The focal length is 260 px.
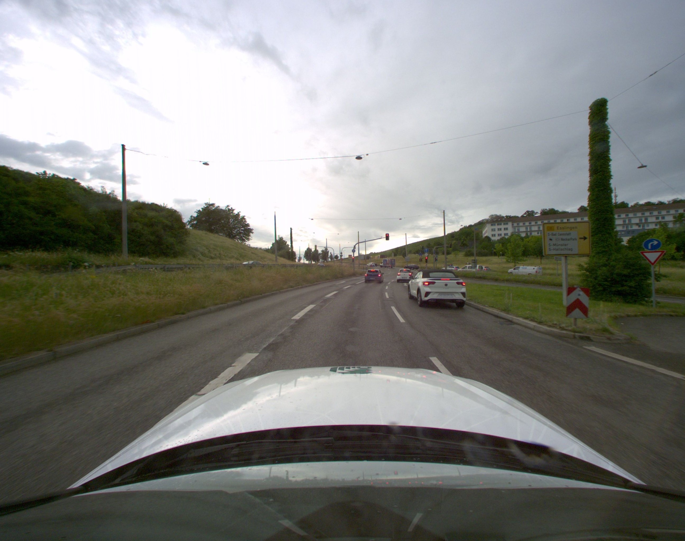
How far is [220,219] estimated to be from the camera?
6390cm

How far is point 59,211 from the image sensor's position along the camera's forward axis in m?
20.7

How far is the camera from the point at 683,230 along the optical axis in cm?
5685

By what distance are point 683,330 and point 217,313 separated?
46.1 feet

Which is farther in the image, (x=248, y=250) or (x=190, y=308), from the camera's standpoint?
(x=248, y=250)

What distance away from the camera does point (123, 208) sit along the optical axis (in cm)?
2335

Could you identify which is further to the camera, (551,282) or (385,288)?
(551,282)

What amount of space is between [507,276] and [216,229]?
200 ft

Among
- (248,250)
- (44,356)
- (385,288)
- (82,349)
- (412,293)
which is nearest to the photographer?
(44,356)

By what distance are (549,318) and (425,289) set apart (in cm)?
386

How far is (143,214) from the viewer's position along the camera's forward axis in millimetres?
29739

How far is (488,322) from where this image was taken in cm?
723

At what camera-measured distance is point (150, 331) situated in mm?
6282

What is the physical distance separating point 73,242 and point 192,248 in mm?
15541

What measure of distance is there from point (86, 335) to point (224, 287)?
5.36 m

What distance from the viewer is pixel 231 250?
4429 centimetres

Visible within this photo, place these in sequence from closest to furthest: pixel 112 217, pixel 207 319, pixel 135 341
pixel 135 341 → pixel 207 319 → pixel 112 217

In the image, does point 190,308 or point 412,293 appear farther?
point 412,293

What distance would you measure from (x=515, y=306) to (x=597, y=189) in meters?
12.2

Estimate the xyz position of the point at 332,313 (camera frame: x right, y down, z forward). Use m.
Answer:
(-0.51, 1.49, 8.65)

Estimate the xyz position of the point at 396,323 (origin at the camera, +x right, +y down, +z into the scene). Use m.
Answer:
(1.36, 1.49, 7.10)

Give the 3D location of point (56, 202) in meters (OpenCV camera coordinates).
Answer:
(-23.52, -5.29, 20.70)

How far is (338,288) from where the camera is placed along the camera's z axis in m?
19.0
